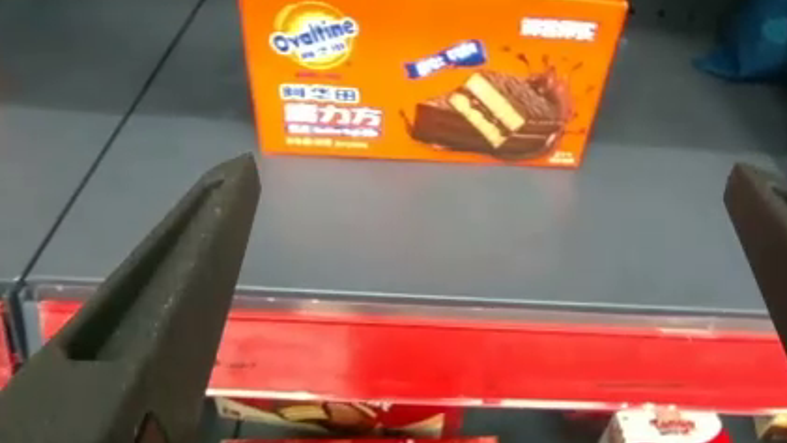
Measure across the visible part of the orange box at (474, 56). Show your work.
Actual span ≈ 17.3 cm
Edges: (245, 45), (607, 63)
Apparent span = √((607 - 245)² + (63 - 45)²) = 362 px
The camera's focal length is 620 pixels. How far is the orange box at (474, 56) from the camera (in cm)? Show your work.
Depth = focal length × actual span / apparent span = 620 × 17.3 / 362 = 29.6 cm
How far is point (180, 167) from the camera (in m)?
0.32
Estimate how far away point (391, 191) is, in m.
0.32
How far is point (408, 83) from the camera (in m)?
0.30
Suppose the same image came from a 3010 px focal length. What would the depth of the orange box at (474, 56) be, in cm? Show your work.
Depth = focal length × actual span / apparent span = 3010 × 17.3 / 362 = 143.8 cm
